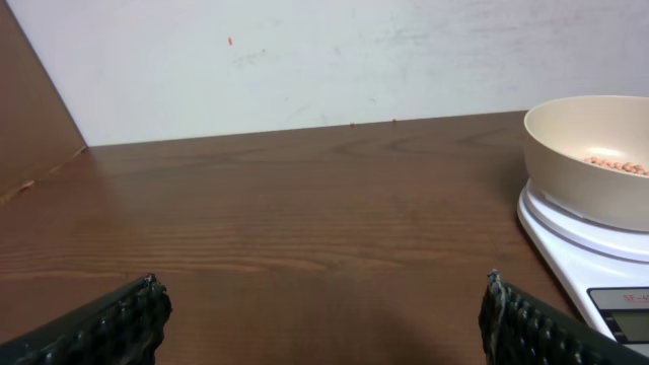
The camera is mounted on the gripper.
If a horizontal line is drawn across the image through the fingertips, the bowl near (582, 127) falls above it.
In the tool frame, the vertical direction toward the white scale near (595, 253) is down.
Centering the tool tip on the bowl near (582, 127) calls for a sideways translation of 28 centimetres right.
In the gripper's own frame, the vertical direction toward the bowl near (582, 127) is down.
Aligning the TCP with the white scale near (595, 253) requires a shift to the right.
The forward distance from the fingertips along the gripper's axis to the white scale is 15 centimetres.
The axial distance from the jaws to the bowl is 27 centimetres.
